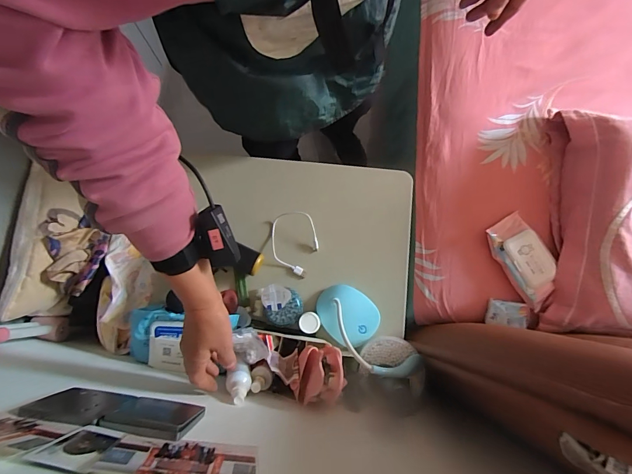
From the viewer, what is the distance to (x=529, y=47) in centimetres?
78.9

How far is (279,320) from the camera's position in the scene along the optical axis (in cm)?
64.0

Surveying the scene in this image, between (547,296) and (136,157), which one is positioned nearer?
(136,157)

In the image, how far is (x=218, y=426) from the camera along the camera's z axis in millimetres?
498

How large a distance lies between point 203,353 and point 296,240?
32.2cm

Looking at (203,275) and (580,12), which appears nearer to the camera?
(203,275)

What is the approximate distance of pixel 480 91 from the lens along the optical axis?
2.516 feet

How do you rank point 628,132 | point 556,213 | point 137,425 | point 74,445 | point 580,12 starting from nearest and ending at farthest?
point 74,445, point 137,425, point 628,132, point 556,213, point 580,12

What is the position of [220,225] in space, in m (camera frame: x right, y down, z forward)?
(-0.111, -0.013, 0.403)

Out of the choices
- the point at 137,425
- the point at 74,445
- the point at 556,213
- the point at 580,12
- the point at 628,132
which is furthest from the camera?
the point at 580,12

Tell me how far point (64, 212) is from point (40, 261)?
0.356 feet

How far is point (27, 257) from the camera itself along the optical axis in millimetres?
647

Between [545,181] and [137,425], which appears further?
[545,181]

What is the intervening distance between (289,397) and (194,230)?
0.314 m

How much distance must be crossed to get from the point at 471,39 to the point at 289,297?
26.57 inches

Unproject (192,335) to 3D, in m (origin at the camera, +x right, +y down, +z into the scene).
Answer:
(-0.160, 0.126, 0.449)

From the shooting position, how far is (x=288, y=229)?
0.725 metres

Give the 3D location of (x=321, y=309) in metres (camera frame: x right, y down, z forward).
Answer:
(0.009, 0.136, 0.668)

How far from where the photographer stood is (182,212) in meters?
0.383

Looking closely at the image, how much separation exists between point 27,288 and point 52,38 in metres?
0.615

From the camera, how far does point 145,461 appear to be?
289 mm

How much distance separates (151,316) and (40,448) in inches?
14.94

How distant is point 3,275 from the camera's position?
2.165 ft
